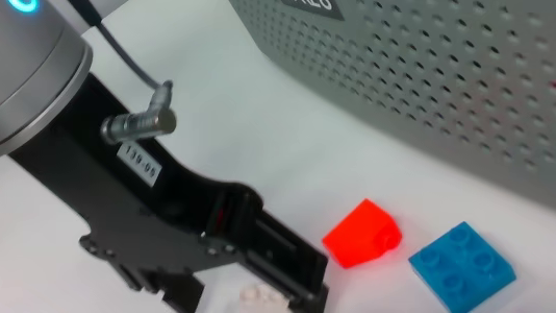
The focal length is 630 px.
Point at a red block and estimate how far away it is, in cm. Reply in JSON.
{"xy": [363, 233], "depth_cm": 29.3}
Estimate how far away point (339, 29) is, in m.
0.295
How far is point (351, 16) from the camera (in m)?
0.277
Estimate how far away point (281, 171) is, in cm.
37.2
